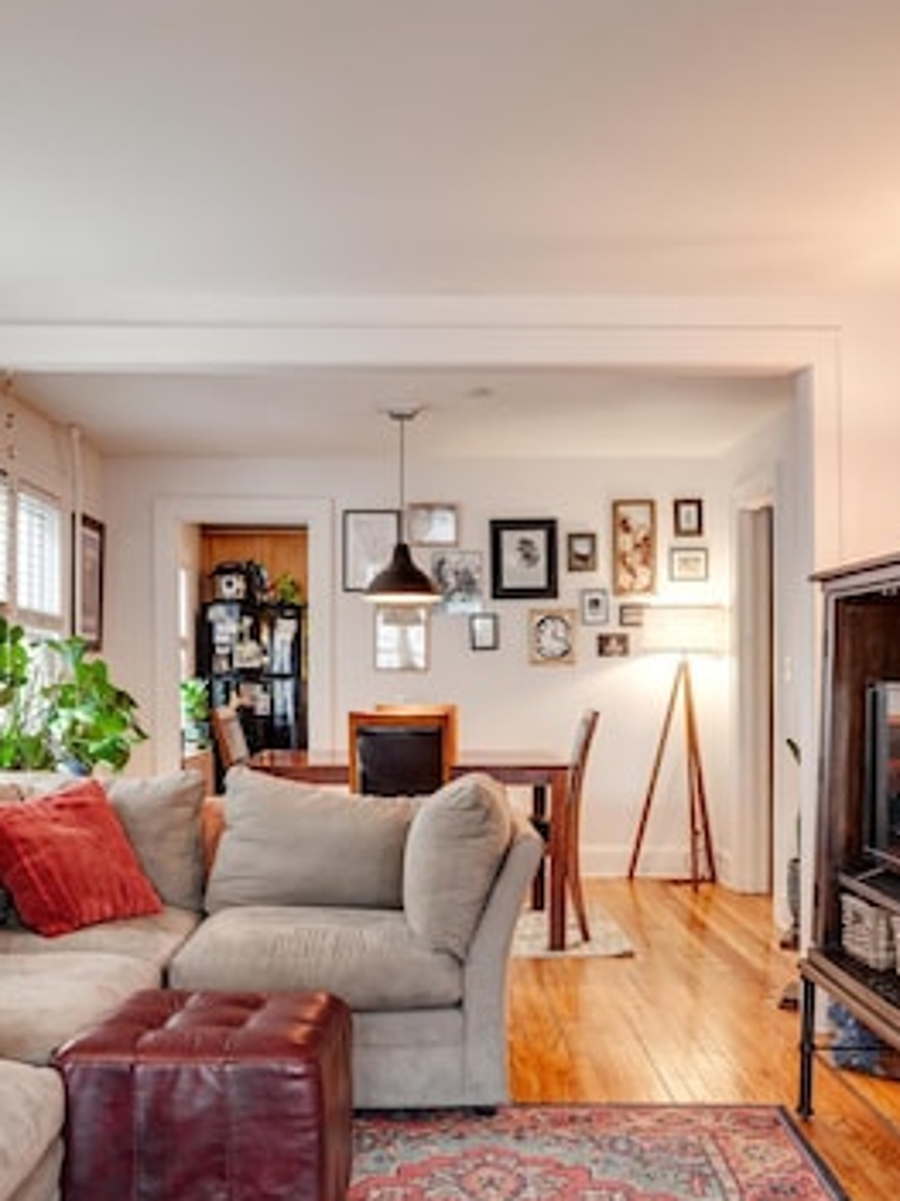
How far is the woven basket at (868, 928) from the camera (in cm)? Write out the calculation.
Edges: (845, 895), (891, 969)
Physical size: about 22.0 cm
Size in the image = sqrt((891 - 845)^2 + (969 - 895)^2) = 87 px
Focal length: about 1270 px
Depth = focal length * physical size / size in the image = 1270 * 22.0 / 87 = 321.1 cm
